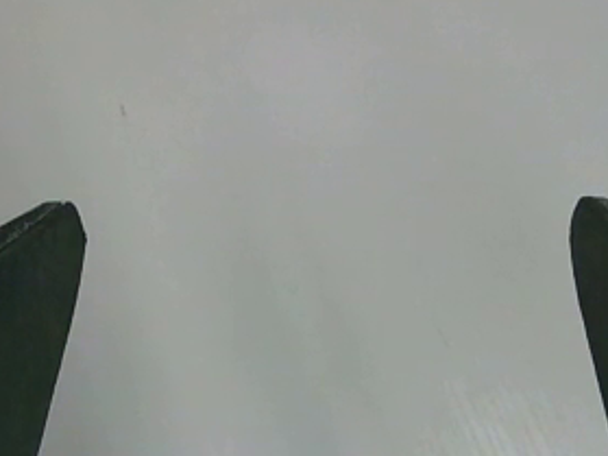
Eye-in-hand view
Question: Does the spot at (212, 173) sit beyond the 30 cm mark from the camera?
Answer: Yes

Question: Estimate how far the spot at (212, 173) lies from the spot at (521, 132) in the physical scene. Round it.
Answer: About 16 cm apart.

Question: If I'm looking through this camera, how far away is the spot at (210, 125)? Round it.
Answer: Close to 40 cm.

